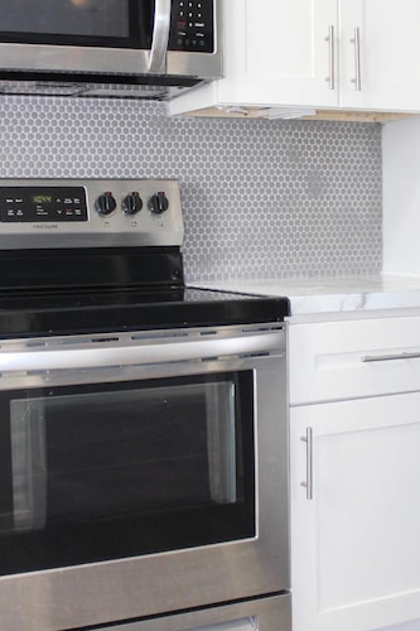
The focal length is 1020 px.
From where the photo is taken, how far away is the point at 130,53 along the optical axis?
2.34 m

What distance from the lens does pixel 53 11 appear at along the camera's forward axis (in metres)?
2.28

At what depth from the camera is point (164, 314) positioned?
6.90ft

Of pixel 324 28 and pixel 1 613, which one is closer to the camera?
pixel 1 613

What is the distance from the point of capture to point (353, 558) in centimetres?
240

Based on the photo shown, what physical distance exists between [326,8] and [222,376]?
41.3 inches

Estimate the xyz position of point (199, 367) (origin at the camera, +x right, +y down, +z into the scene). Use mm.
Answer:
(-21, 109, 2159)

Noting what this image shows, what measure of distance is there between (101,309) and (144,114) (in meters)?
0.89

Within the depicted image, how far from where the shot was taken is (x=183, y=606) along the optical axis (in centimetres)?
219

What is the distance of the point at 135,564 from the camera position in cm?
213

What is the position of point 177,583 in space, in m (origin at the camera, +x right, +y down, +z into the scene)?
(-0.07, 0.56, 2.18)

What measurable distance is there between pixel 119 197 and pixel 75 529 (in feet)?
2.98

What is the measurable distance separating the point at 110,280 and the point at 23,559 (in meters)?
0.82

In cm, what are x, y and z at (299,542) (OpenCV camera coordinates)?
(20, 51, 232)

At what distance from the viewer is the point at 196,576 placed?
219 centimetres

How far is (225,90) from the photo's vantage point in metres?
2.51

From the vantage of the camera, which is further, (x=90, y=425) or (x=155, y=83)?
(x=155, y=83)

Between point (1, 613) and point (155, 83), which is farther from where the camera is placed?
point (155, 83)

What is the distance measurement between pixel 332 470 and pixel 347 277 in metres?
0.80

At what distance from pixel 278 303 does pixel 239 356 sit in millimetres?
146

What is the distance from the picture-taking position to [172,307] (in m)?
2.11
